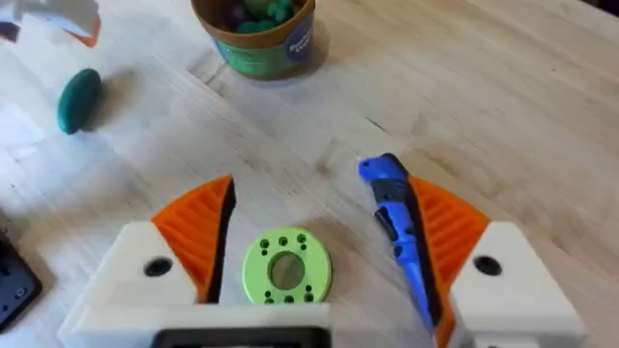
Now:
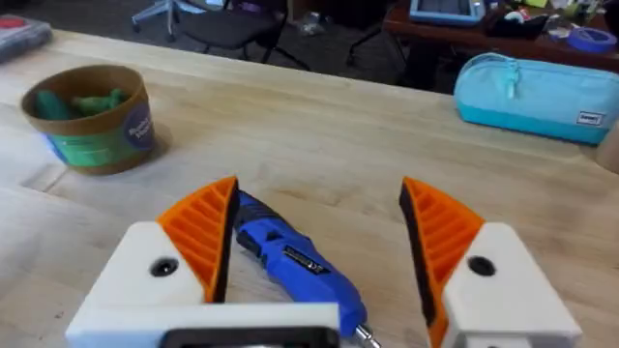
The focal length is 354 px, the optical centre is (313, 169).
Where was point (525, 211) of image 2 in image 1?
[554, 114]
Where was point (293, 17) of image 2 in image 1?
out of view
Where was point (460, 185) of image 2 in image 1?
[477, 86]
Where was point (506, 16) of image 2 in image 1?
out of view
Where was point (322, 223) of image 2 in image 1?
[311, 143]
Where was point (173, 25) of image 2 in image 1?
out of view
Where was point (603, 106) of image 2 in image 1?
out of view
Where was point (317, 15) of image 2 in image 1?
out of view
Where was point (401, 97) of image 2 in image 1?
out of view
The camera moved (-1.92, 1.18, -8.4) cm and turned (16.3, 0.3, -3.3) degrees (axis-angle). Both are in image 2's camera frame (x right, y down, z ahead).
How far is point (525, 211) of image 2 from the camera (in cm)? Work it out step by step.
In image 1: (554, 114)
Lens distortion: small
Without the rotation = (554, 114) rotated by (-16.3, -0.3, 3.3) degrees = (552, 229)
Shift in x = 552 - 525 = 27 px
Pixels from centre = 552 - 313 = 239 px
Depth = (focal length * move right - pixels from centre * move ahead) / shift = (354 * (-1.92) - 239 * (-8.4)) / 27 = (-679.68 - (-2007.6)) / 27 = 1327.92 / 27 = 49.2 cm
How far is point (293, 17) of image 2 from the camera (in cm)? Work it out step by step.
In image 1: out of view, so can't triangulate
Estimated depth: about 285.7 cm
